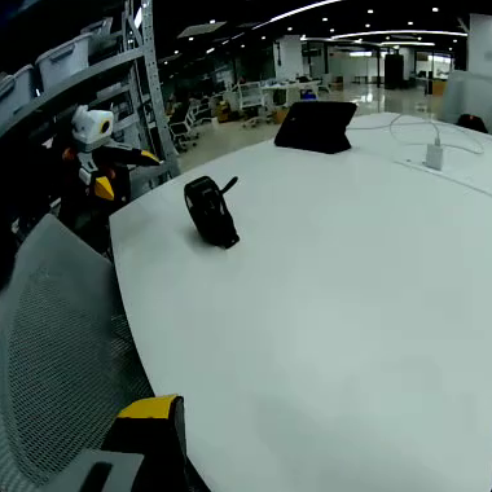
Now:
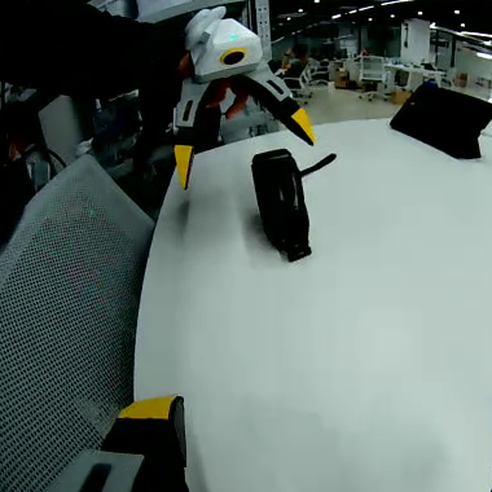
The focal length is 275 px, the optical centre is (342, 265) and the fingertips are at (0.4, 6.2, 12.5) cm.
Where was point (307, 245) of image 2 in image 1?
[236, 235]
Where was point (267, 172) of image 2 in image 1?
[196, 195]
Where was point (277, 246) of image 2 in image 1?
[216, 242]
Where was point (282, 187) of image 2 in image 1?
[212, 199]
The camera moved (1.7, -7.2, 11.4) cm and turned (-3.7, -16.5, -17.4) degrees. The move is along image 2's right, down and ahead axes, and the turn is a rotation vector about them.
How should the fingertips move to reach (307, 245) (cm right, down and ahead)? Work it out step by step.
Match in image 1: (236, 235)
Lens distortion: too large to triangulate
Depth ≈ 26.7 cm
Right of the camera = (x − centre x) × depth / focal length = (307 − 342) × 26.7 / 275 = -3.4 cm
Down from the camera = (y − centre y) × depth / focal length = (245 − 265) × 26.7 / 275 = -1.9 cm
From the fingertips = (right, down, depth) − fingertips = (-3.4, -1.9, 26.7) − (0.4, 6.2, 12.5) = (-3.8, -8.1, 14.2) cm
Would closing now pinch that exact spot? no
